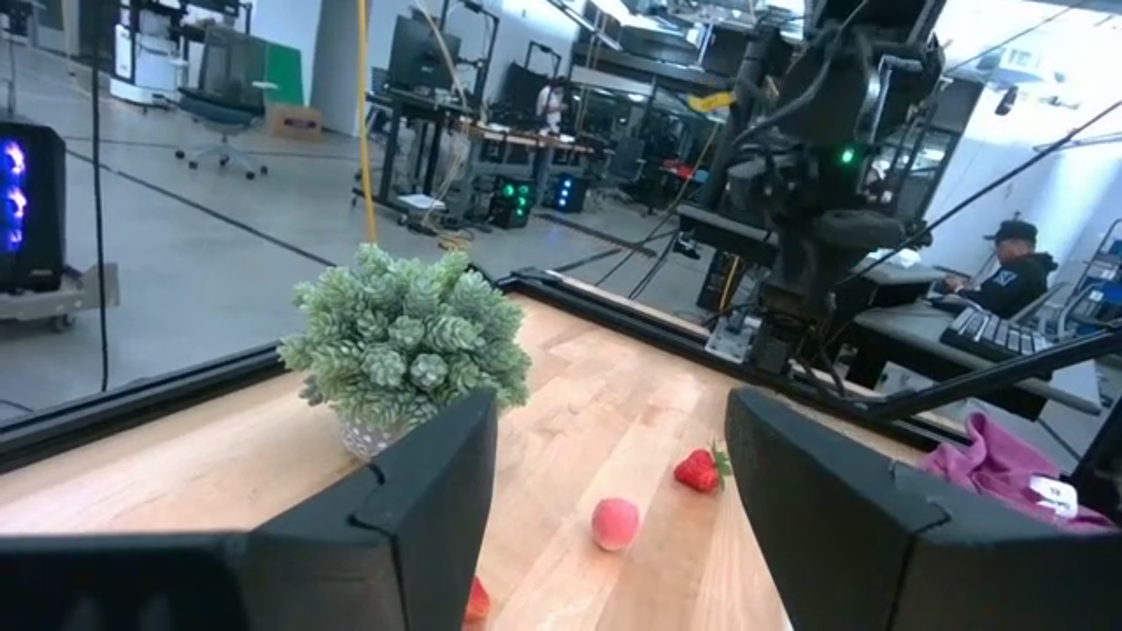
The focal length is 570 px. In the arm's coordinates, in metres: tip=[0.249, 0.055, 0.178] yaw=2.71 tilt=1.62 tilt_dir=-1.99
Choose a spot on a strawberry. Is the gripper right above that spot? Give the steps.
Strawberry: at (703, 470)
Where the gripper would land: below the image
Error right in the image: about 0.145 m
Error up in the image: about 0.299 m
Image right, in the arm's axes = (cos(yaw), sin(yaw)) = (cos(2.71), sin(2.71)) = (-0.908, 0.418)
Image up, in the arm's axes = (-sin(yaw), cos(yaw)) = (-0.418, -0.908)
Move = error right * image right + error up * image up = 0.145 * (-0.908, 0.418) + 0.299 * (-0.418, -0.908) = (-0.257, -0.211) m
New position = tip + move = (0.249, 0.055) + (-0.257, -0.211) = (-0.008, -0.156) m
Distance to move = sqrt((-0.257)^2 + (-0.211)^2) = 0.333 m
Lined up (within 0.02 m)? 0.333 >= 0.02, so no
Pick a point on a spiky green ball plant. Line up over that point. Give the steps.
Spiky green ball plant: at (407, 340)
Where the gripper would land: below the image
Error right in the image: about -0.082 m
Error up in the image: about 0.197 m
Image right, in the arm's axes = (cos(yaw), sin(yaw)) = (cos(2.71), sin(2.71)) = (-0.908, 0.418)
Image up, in the arm's axes = (-sin(yaw), cos(yaw)) = (-0.418, -0.908)
Move = error right * image right + error up * image up = -0.082 * (-0.908, 0.418) + 0.197 * (-0.418, -0.908) = (-0.008, -0.213) m
New position = tip + move = (0.249, 0.055) + (-0.008, -0.213) = (0.241, -0.158) m
Distance to move = sqrt((-0.008)^2 + (-0.213)^2) = 0.213 m
Lined up before moving (within 0.02 m)? 0.213 >= 0.02, so no
